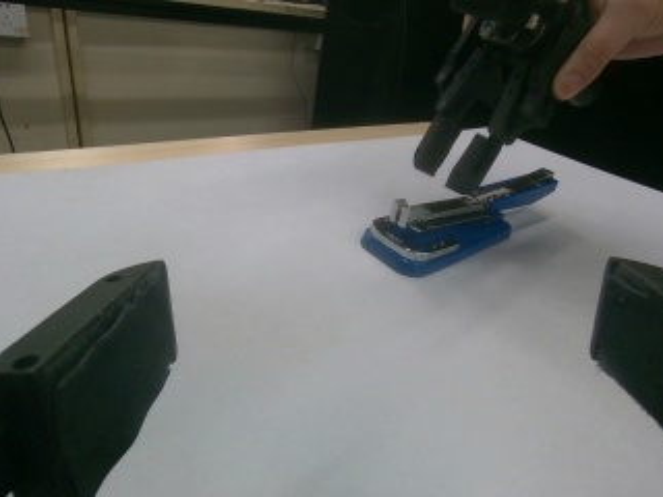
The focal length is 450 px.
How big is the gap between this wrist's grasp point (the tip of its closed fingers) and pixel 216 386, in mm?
119

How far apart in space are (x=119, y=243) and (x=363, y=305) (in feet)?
0.512

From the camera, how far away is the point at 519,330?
27.0 centimetres

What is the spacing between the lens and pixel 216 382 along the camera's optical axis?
0.202 meters

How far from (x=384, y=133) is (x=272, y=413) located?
0.489 meters

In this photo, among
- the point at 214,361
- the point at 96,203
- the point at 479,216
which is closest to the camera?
the point at 214,361

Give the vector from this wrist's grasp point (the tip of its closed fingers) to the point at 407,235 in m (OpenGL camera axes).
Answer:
(0.041, 0.017, -0.196)

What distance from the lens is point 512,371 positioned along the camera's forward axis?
0.778ft

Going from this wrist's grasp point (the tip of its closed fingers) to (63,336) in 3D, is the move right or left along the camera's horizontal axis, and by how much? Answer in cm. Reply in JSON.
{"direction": "left", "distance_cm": 4.9}

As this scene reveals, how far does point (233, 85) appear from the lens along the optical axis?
1.535m

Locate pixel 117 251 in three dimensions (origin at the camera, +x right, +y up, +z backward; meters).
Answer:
(-0.130, -0.002, -0.273)

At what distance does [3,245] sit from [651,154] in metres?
0.975

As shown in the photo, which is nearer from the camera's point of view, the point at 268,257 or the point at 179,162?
the point at 268,257

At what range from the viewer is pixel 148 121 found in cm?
142.6

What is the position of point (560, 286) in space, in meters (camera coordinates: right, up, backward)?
(0.165, -0.028, -0.321)

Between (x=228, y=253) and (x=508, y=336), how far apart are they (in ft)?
0.588

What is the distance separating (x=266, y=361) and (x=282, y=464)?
0.054 meters

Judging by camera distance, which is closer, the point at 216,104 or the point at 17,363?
the point at 17,363

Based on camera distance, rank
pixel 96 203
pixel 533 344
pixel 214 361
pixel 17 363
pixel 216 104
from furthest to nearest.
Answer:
pixel 216 104
pixel 96 203
pixel 533 344
pixel 214 361
pixel 17 363

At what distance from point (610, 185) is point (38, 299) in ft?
1.969

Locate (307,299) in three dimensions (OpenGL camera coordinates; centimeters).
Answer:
(-1.4, -3.0, -26.4)

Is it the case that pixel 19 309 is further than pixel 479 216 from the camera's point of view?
No

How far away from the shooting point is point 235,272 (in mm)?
275

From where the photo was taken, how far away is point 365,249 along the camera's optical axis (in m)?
0.322

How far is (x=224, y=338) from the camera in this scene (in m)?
0.226

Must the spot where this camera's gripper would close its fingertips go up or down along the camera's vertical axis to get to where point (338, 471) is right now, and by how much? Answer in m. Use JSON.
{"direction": "down", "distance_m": 0.079}

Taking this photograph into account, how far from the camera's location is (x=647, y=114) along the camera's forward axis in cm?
80.4
